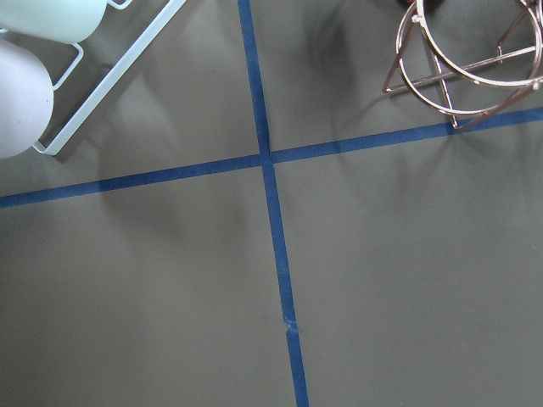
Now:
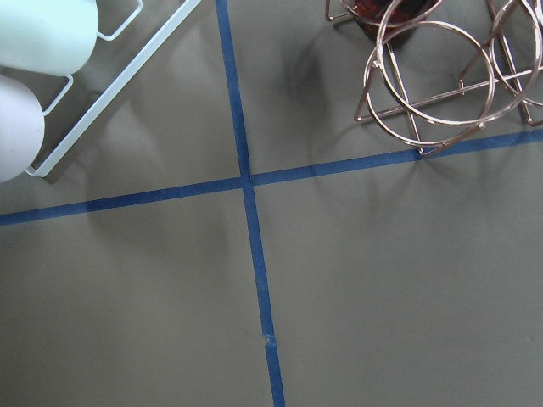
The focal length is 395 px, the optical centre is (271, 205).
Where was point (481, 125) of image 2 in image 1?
[535, 85]
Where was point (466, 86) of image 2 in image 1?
[504, 53]
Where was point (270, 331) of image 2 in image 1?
[291, 316]
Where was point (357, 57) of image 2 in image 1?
[385, 23]
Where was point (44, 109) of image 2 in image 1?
[54, 83]
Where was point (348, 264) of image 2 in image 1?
[374, 247]
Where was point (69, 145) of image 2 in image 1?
[79, 121]
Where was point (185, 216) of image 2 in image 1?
[201, 196]
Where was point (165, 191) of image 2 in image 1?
[180, 169]
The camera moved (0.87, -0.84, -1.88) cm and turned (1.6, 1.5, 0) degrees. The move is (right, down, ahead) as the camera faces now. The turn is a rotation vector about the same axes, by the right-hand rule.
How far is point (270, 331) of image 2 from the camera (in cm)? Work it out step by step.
Same point in image 1: (291, 316)
Lens distortion: small
Corrected for the turn = (291, 316) rotated by (-1.6, -1.5, 0) degrees = (281, 328)
Disparity in x = 281 - 270 = 11 px
Pixels from centre = 281 - 271 = 10 px
Depth = (focal length * move right - pixels from centre * move ahead) / disparity = (395 * 0.87 - 10 * (-1.88)) / 11 = (343.65 - (-18.8)) / 11 = 362.45 / 11 = 32.9 cm
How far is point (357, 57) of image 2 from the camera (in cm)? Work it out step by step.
Same point in image 1: (385, 23)
Lens distortion: small
Corrected for the turn = (385, 23) rotated by (-1.6, -1.5, 0) degrees = (373, 37)
Disparity in y = 37 - 57 = -20 px
Pixels from centre = 37 - 205 = -168 px
Depth = (focal length * move down - pixels from centre * move ahead) / disparity = (395 * (-0.84) - (-168) * (-1.88)) / (-20) = (-331.8 - 315.84) / (-20) = -647.64 / (-20) = 32.4 cm
